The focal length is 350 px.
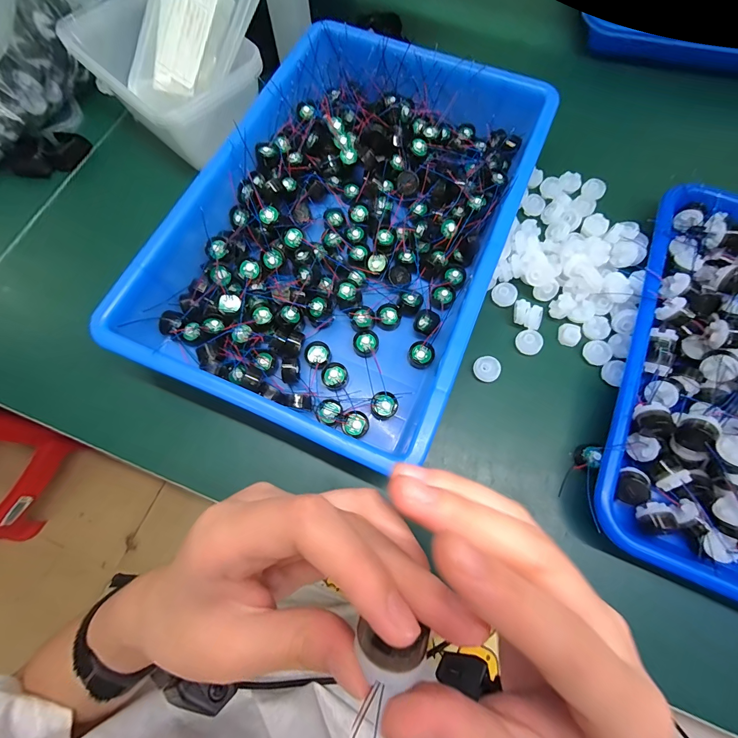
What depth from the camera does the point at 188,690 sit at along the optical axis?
21.1cm

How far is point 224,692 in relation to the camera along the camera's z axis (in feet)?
0.71

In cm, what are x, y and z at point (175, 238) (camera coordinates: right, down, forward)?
(-15.1, -10.2, 27.2)

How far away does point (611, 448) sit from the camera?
24.6cm

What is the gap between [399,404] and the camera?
27.8 cm

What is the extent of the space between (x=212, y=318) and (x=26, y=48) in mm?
334

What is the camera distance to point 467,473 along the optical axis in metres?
0.27

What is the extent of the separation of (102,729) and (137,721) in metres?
0.02

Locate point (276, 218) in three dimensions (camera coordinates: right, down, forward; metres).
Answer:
(-0.081, -0.131, 0.303)

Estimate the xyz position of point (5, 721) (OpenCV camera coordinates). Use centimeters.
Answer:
(-21.6, 20.9, 20.7)

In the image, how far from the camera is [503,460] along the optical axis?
27.0cm

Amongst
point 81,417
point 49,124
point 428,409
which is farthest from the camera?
point 81,417

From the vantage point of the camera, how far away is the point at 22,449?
1.04 metres

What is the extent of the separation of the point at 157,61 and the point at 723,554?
0.62 m

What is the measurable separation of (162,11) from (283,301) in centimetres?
30.4

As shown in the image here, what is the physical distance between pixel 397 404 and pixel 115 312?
0.21 meters

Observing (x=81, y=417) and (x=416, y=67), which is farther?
(x=81, y=417)

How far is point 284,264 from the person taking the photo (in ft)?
0.98

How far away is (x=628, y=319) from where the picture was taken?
0.954 ft

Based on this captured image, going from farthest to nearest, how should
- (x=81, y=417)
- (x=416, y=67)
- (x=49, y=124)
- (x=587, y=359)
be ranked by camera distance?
(x=81, y=417) → (x=49, y=124) → (x=416, y=67) → (x=587, y=359)

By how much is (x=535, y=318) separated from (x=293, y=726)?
1.260 ft

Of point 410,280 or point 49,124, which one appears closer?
point 410,280
